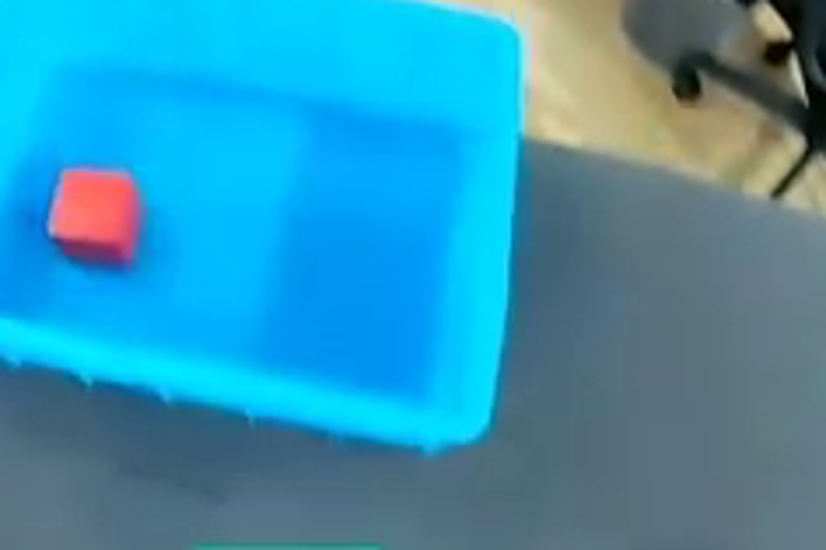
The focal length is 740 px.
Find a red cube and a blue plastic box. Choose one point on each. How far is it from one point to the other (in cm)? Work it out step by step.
Red cube: at (96, 201), depth ~ 28.7 cm
Blue plastic box: at (313, 138), depth ~ 33.1 cm
Gap across the image ~ 9.3 cm
Depth gap = 33.1 - 28.7 = 4.4 cm
Total distance = sqrt(gap across the image**2 + depth gap**2) = sqrt(9.3**2 + 4.4**2) = 10.3 cm
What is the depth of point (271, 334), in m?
0.30
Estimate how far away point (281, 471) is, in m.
0.28
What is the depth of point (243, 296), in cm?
30.7
